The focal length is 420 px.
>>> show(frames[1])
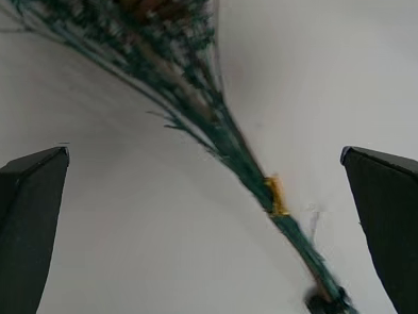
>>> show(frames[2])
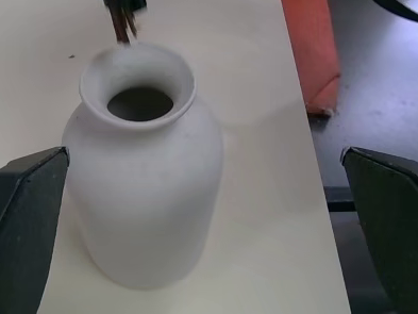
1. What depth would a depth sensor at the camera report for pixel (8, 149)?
Roughly 29.5cm from the viewpoint.
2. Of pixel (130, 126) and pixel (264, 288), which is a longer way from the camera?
That would be pixel (264, 288).
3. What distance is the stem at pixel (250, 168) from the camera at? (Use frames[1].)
14.8cm.
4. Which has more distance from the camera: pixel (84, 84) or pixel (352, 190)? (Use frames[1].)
Pixel (84, 84) is more distant.
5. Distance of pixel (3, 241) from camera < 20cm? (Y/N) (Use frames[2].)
Y
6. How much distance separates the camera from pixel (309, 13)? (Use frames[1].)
Pixel (309, 13) sits about 15.7cm away.
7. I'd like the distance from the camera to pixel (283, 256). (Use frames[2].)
That's 26.9cm.
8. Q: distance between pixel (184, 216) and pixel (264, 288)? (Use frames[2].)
Around 9.8cm, point to point.
